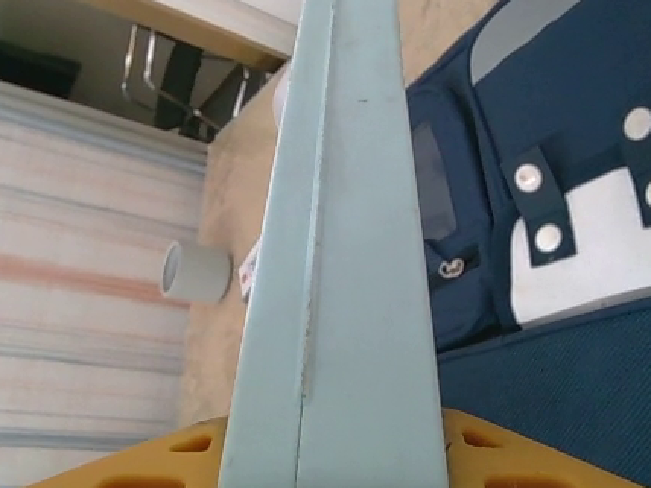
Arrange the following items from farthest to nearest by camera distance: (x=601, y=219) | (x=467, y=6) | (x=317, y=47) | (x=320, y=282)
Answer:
(x=467, y=6)
(x=601, y=219)
(x=317, y=47)
(x=320, y=282)

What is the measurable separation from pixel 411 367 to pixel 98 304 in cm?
89.3

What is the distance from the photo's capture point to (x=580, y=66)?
295 mm

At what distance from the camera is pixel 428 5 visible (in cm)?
52.9

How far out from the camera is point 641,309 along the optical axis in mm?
246

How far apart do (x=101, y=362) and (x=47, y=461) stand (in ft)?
0.473

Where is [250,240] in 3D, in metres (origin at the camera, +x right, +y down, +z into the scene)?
(-0.095, -0.004, 0.765)

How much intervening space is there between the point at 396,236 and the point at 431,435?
1.30 inches

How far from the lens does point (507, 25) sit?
1.092ft

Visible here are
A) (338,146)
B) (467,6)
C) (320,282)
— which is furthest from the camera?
(467,6)

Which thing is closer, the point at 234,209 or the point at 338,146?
the point at 338,146

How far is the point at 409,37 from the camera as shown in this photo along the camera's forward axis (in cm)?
54.5

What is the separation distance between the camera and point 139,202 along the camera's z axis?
96.5 cm

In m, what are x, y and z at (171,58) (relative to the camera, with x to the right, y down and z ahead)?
(-0.770, -0.927, 2.964)

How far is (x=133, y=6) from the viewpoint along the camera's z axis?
0.800 meters

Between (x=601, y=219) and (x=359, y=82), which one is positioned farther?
(x=601, y=219)

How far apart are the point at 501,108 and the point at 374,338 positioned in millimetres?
291

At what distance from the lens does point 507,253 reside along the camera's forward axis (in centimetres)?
31.8

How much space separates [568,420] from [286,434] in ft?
0.754

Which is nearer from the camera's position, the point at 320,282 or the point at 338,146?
the point at 320,282

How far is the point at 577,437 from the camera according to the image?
0.256 m

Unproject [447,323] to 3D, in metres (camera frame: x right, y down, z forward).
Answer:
(0.070, 0.045, 0.341)

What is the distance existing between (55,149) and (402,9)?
23.64 inches
